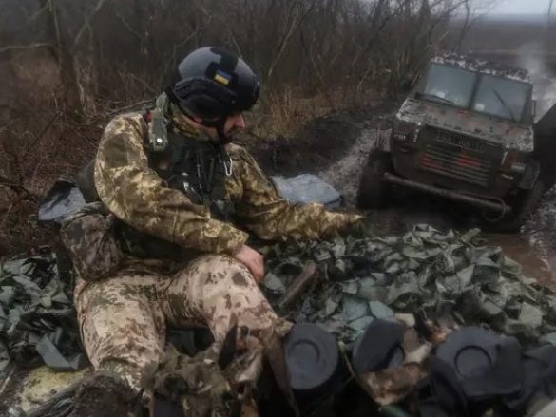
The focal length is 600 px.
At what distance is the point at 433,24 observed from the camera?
851 inches

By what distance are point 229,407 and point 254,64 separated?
43.8ft

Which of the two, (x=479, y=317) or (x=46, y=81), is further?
(x=46, y=81)

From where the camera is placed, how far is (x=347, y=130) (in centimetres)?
1218

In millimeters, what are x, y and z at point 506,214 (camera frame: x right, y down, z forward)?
(2787, 70, 7222)

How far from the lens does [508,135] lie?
6989 millimetres

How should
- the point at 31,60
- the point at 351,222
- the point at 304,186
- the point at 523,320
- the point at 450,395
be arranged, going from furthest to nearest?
1. the point at 31,60
2. the point at 304,186
3. the point at 351,222
4. the point at 523,320
5. the point at 450,395

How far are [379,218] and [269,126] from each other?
12.0ft

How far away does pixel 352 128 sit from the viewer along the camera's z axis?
1244 cm

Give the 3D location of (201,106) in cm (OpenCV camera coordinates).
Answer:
(-34, -46, 272)

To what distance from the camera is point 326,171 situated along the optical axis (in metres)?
9.86

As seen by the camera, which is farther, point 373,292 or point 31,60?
point 31,60

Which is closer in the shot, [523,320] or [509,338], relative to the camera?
[509,338]

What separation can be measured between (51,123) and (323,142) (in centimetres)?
508

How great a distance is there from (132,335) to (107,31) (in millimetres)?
17773

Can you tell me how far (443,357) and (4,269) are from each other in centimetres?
289

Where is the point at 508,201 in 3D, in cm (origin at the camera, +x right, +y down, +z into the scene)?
(284, -8, 727)

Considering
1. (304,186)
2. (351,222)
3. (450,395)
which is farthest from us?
(304,186)

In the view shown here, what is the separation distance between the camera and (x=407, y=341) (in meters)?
1.99

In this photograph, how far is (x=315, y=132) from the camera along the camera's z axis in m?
11.0

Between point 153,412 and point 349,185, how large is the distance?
7702 mm

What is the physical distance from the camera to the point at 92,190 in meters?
2.93

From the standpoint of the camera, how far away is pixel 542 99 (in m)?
24.0
